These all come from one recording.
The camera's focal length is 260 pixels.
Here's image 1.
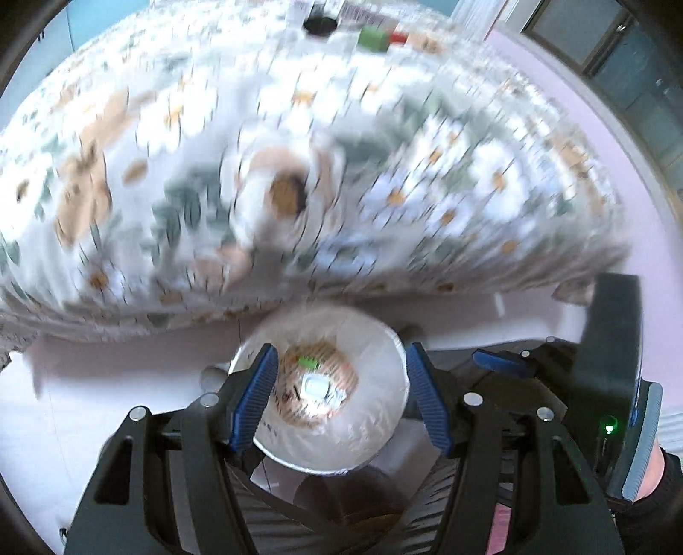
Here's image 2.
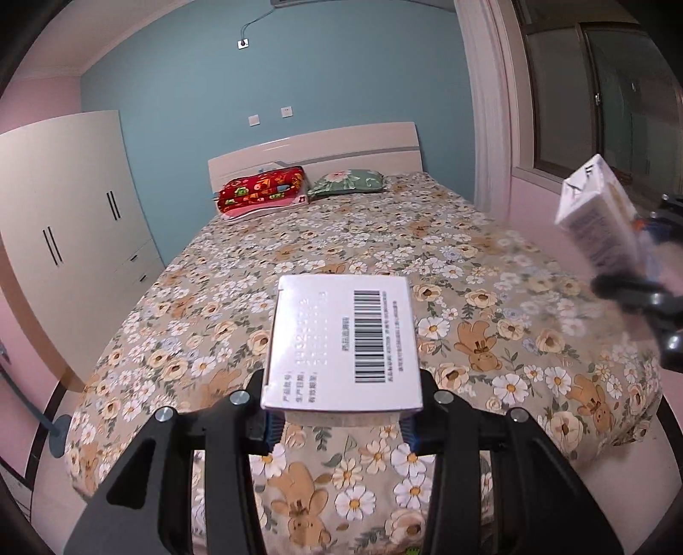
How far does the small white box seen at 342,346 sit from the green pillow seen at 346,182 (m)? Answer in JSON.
{"value_m": 1.822}

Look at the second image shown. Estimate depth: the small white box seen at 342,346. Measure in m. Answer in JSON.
{"value_m": 0.069}

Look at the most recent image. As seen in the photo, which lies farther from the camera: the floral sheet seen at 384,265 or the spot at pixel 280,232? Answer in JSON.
{"value": "spot at pixel 280,232"}

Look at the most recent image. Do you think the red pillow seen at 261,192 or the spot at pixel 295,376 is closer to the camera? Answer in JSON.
{"value": "spot at pixel 295,376"}

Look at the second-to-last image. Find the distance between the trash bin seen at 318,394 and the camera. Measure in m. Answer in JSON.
{"value_m": 0.577}

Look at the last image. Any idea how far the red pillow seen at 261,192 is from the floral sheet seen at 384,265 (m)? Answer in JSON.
{"value_m": 1.140}

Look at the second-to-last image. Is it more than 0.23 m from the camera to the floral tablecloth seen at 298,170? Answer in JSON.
{"value": false}

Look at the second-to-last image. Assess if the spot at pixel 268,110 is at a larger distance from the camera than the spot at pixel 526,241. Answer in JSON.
{"value": false}

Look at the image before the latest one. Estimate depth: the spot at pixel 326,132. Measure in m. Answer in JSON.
{"value_m": 0.150}

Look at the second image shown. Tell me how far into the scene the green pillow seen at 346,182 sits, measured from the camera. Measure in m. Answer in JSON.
{"value_m": 1.738}

